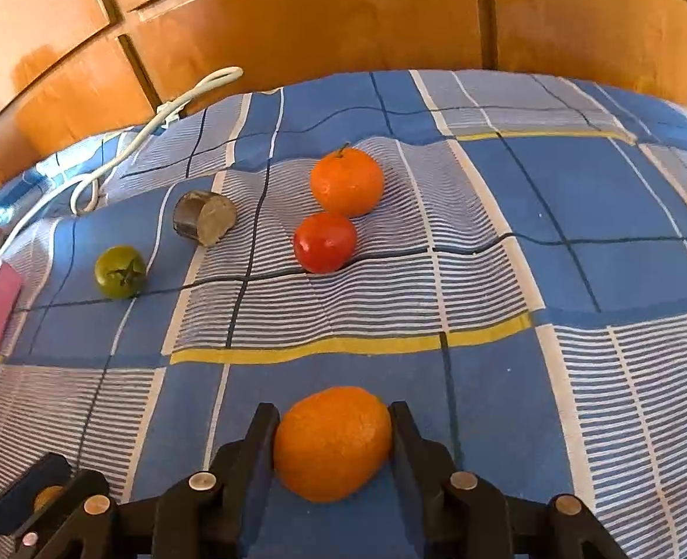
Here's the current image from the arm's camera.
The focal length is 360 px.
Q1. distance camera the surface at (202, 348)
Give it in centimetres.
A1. 15.6 centimetres

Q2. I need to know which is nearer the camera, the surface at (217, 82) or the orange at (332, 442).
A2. The orange at (332, 442)

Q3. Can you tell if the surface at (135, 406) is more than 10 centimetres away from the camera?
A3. Yes

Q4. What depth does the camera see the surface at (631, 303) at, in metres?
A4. 0.128 metres

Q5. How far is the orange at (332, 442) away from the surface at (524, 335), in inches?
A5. 3.3 inches

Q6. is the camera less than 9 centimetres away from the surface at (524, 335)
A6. No

